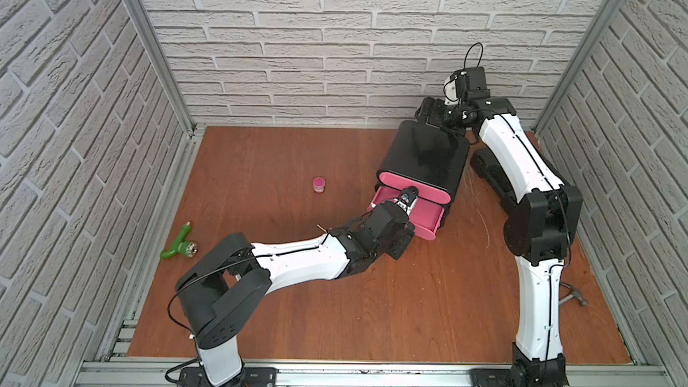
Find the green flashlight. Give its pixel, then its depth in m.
(180, 244), 0.930 m
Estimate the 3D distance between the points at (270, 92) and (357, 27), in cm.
35.1
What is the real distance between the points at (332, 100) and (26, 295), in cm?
86.3
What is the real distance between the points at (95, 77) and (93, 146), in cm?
15.2
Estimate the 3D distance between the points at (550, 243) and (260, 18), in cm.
84.6
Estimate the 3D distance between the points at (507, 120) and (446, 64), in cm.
46.8
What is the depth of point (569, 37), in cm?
101.8
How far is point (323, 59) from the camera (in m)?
1.07
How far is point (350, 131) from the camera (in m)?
1.24
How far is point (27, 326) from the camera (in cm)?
63.7
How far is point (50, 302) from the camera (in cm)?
68.4
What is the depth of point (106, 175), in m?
0.84
